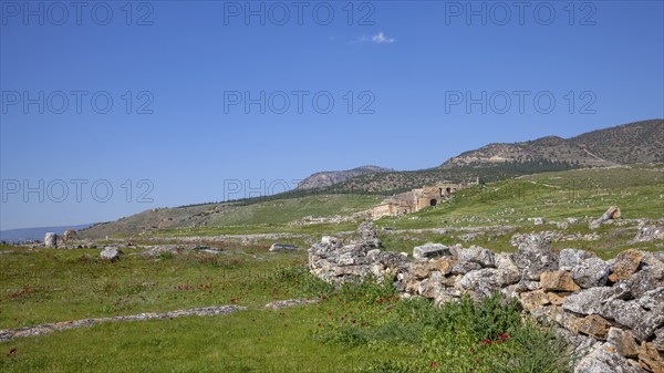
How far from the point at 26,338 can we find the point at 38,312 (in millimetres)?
7157

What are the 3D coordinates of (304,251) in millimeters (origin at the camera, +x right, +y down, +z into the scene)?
(-3078, 7413, 52406)

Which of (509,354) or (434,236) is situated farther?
(434,236)

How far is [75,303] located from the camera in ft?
80.6

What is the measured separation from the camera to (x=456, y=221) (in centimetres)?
6353

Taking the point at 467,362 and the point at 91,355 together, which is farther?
the point at 91,355

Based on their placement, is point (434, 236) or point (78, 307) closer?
point (78, 307)

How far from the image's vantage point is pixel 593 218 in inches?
1789

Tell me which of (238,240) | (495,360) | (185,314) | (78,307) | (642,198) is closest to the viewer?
(495,360)

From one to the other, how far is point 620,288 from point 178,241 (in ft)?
202

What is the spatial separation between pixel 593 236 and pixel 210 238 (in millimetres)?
59510

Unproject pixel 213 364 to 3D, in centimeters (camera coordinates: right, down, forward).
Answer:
(-329, 493, 1277)

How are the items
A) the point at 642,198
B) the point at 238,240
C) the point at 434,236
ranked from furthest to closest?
the point at 238,240 > the point at 642,198 > the point at 434,236

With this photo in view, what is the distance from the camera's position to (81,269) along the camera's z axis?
124 ft

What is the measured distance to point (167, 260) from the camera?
41844mm

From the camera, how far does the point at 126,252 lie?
47.7 metres

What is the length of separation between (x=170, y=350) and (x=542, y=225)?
132ft

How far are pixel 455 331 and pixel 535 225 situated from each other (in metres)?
37.1

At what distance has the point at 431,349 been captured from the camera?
40.5 feet

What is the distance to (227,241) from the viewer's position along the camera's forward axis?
6669 centimetres

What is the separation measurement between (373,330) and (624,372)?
743 cm

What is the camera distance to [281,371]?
11906 mm

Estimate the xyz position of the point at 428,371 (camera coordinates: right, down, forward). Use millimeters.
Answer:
(2273, 4339, 10836)
